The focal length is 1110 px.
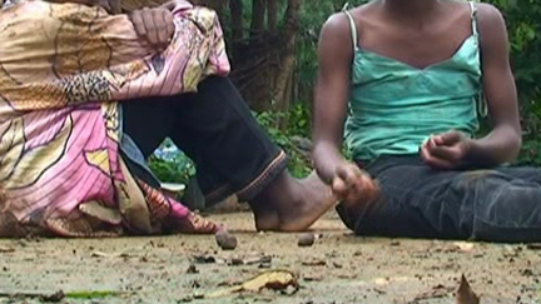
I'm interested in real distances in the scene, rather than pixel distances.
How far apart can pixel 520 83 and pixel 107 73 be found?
3.02m

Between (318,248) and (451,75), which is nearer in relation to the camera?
(318,248)

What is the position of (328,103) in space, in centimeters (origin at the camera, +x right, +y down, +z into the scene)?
(18, -15, 349)

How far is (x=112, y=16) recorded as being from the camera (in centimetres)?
340

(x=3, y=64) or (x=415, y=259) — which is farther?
(x=3, y=64)

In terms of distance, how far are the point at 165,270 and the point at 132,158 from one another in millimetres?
1113

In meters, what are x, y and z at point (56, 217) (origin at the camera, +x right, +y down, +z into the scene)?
(-0.64, 0.19, 3.34)

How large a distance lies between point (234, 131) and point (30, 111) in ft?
2.09

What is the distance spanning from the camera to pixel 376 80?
3.55 meters

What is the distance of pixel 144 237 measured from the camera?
3.47 metres

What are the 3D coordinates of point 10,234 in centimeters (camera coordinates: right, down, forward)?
(-79, 25, 343)

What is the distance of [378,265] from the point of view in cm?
240

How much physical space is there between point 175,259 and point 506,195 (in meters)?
0.90

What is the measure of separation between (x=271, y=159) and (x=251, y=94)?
745 centimetres

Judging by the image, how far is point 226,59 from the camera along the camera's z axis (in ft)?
11.6

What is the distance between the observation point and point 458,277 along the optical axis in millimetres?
2112

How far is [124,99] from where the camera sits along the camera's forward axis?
3.42m

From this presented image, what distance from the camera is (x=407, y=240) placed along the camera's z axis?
3.15m

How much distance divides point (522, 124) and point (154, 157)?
6.95 feet

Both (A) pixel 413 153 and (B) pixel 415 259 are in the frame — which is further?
(A) pixel 413 153

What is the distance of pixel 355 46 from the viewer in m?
3.55
